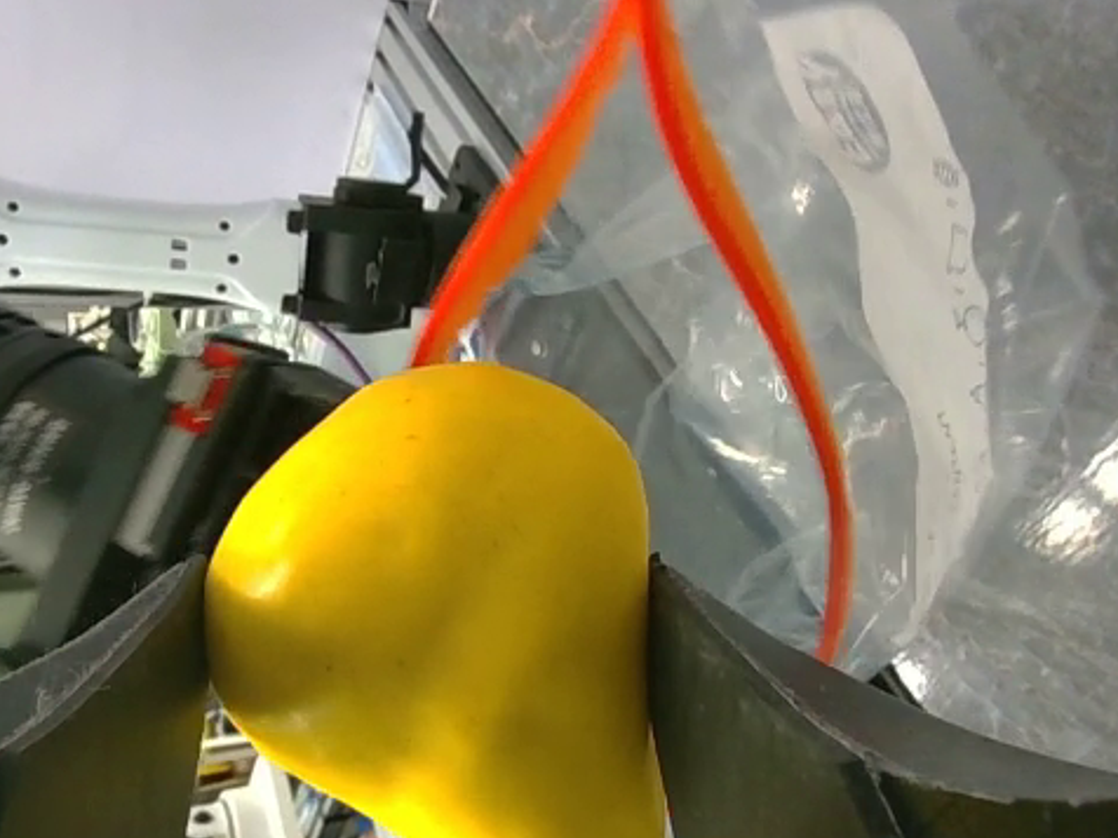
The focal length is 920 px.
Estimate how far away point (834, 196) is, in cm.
36.9
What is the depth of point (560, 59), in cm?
54.6
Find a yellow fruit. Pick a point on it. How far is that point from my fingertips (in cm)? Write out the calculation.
Where the fingertips would meet: pixel (432, 590), depth ~ 14.9 cm
Yellow fruit: pixel (426, 606), depth ~ 12.9 cm
Ahead = object depth - fingertip depth = 12.9 - 14.9 = -2.0 cm
Right of the fingertips ~ -0.1 cm
Down from the fingertips ~ -0.1 cm
Total distance = sqrt(ahead**2 + right**2 + down**2) = sqrt((-2.0)**2 + (-0.1)**2 + (-0.1)**2) = 2.0 cm
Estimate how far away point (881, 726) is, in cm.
8.2
